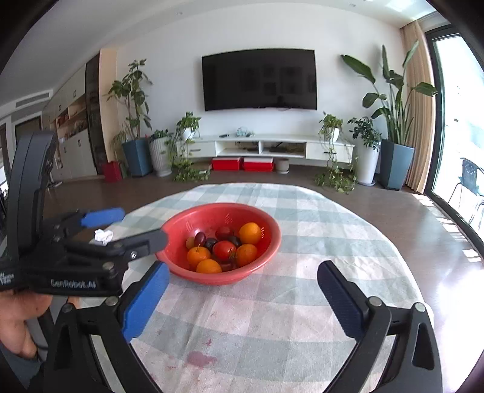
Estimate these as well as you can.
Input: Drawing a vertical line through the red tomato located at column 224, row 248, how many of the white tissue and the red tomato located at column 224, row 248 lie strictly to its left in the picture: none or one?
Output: one
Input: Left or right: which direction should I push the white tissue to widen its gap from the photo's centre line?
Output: left
